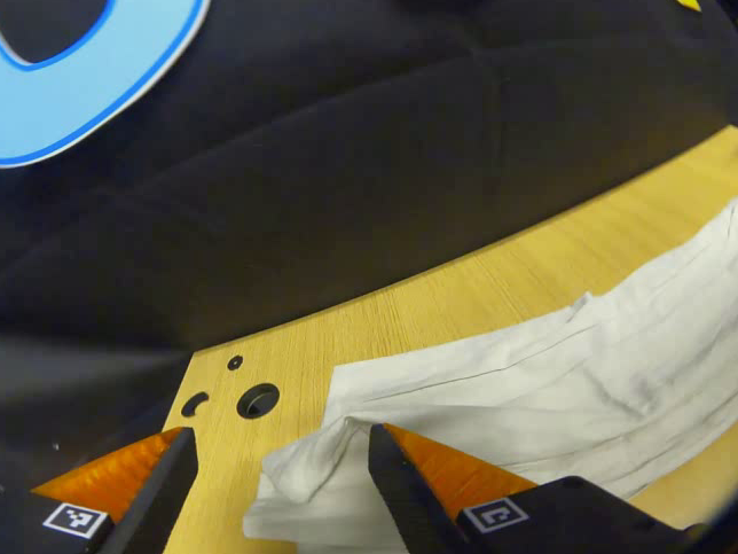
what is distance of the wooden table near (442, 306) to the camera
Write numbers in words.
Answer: forty centimetres
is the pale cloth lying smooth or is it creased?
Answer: it's creased, with several folds and wrinkles in it.
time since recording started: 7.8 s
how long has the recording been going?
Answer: it's been going for 7.8 seconds.
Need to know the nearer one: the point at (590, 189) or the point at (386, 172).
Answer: the point at (386, 172)
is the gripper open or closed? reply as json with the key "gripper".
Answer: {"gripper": "open"}
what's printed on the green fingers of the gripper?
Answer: the fingers are orange and black, not green; they have black and white square markers
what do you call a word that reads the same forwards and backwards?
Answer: it's called a palindrome.
